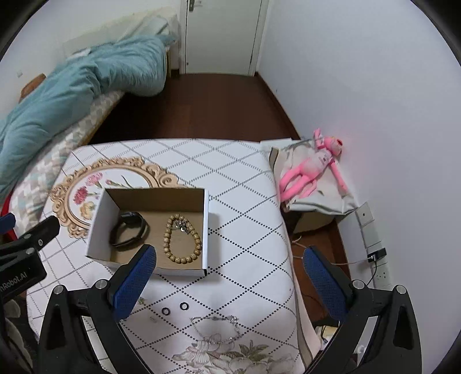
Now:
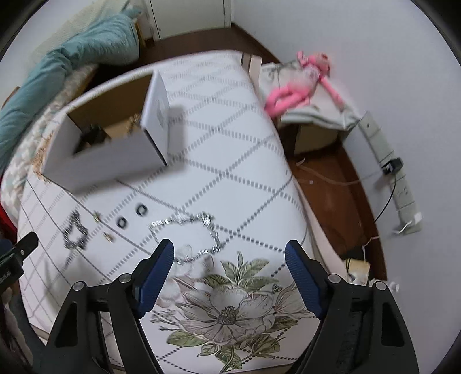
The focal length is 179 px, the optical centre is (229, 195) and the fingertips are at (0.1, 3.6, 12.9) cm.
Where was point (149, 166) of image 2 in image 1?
[192, 275]
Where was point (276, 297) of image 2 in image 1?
[269, 364]
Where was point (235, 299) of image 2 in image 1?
[244, 365]
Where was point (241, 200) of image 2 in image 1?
[257, 309]
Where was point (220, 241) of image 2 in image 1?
[240, 333]
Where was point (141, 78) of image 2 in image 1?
[191, 189]
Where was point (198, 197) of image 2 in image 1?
[229, 304]
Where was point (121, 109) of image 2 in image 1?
[164, 204]
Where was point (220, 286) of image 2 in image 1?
[236, 357]
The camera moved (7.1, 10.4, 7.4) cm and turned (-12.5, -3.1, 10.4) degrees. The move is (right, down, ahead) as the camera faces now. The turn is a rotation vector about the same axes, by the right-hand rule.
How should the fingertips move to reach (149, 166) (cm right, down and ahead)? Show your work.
In image 1: (192, 275)
Lens distortion: too large to triangulate
Depth: about 19.2 cm
Right of the camera: about -9.4 cm
Down from the camera: about -3.4 cm
From the fingertips = (right, down, depth) - fingertips = (-9.4, -3.4, 19.2) - (0.1, 3.6, 12.9) = (-9.5, -7.0, 6.3) cm
Is that point where the fingertips would close? no
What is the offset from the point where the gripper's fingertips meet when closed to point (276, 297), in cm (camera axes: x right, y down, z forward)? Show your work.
In image 1: (269, 364)
Lens distortion: too large to triangulate
Depth: about 14.8 cm
Right of the camera: about 4.6 cm
Down from the camera: about 9.8 cm
From the fingertips = (right, down, depth) - fingertips = (4.6, 9.8, 14.8) - (0.1, 3.6, 12.9) = (4.5, 6.2, 1.9) cm
Is that point where the fingertips would close? no
